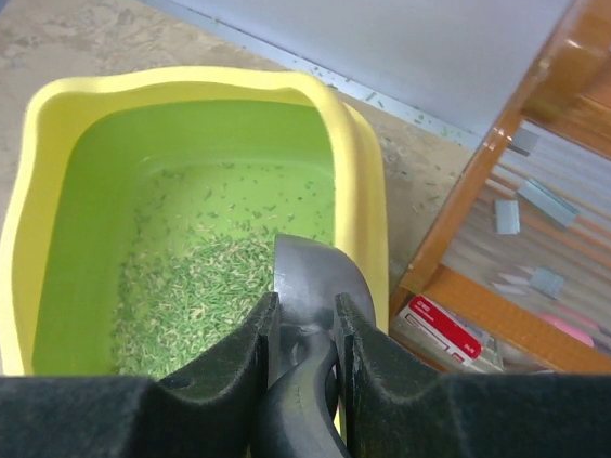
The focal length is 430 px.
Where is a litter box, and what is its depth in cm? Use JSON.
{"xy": [230, 151], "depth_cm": 42.2}
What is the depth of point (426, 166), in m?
0.42
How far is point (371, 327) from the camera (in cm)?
11.0
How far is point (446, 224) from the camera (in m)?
0.23
